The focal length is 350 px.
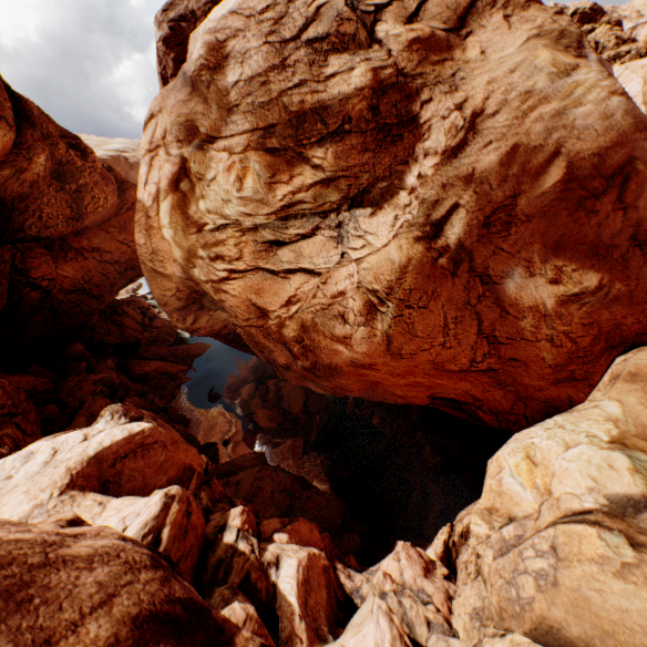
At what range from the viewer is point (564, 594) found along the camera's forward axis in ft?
24.5

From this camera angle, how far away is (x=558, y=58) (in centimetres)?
1280

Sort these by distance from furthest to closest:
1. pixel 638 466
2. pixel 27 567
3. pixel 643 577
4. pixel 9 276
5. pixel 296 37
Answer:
pixel 9 276
pixel 296 37
pixel 638 466
pixel 643 577
pixel 27 567

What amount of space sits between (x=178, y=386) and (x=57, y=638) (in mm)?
41056

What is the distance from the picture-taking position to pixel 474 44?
48.4 feet

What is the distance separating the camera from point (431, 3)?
1524 cm

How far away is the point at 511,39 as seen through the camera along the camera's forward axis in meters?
14.1

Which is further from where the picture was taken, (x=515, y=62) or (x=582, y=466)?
(x=515, y=62)

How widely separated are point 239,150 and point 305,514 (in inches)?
780

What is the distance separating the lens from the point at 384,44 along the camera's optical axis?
14.5m

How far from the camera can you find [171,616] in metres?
4.25

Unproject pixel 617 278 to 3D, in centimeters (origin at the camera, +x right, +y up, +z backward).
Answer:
(1051, 162, -1286)

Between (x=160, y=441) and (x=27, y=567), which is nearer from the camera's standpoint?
(x=27, y=567)

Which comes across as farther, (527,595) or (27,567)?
(527,595)

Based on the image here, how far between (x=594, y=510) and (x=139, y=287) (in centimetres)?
7723

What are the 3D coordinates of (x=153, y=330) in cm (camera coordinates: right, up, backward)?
(-2327, -93, -4800)

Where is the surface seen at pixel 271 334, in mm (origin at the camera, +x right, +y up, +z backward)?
(-2472, -481, -16866)

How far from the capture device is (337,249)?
14.9 m

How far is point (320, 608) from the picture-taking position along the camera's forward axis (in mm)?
10176

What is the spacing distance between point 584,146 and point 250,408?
33.4 meters

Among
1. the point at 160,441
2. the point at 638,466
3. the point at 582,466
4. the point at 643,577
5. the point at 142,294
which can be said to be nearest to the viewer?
the point at 643,577

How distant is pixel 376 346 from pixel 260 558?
323 inches

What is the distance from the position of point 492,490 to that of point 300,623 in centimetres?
697
